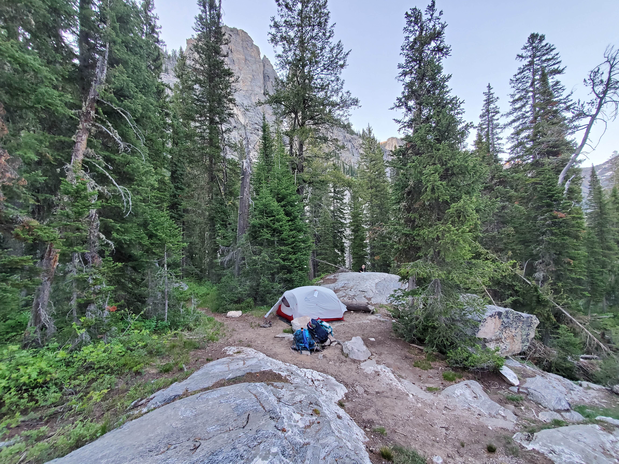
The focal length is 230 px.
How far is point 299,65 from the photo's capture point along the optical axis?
44.8ft

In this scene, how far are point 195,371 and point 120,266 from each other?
183 inches

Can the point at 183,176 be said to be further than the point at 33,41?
Yes

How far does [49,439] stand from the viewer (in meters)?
3.09

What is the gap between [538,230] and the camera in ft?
45.5

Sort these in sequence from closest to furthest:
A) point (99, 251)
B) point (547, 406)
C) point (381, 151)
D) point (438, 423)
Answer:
1. point (438, 423)
2. point (547, 406)
3. point (99, 251)
4. point (381, 151)

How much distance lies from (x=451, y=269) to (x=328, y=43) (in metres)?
14.3

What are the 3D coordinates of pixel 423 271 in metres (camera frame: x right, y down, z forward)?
(3.29, 1.15, 6.69)

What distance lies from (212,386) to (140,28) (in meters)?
11.1

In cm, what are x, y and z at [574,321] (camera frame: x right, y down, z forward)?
(1228, 415, 1071)

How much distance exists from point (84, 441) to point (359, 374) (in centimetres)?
517

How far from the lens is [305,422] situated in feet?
11.0

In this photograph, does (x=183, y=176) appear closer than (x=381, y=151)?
Yes

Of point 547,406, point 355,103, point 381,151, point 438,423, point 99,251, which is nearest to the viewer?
point 438,423

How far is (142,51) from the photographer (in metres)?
7.91

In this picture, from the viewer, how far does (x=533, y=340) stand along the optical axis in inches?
345

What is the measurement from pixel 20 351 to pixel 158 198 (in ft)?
28.4

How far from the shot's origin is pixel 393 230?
8.28 metres

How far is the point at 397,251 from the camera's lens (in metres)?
8.65

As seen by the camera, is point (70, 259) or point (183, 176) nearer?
point (70, 259)

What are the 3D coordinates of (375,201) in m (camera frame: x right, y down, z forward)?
(6.80, -3.17, 23.84)

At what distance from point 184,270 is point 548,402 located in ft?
62.8

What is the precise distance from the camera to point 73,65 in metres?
6.67
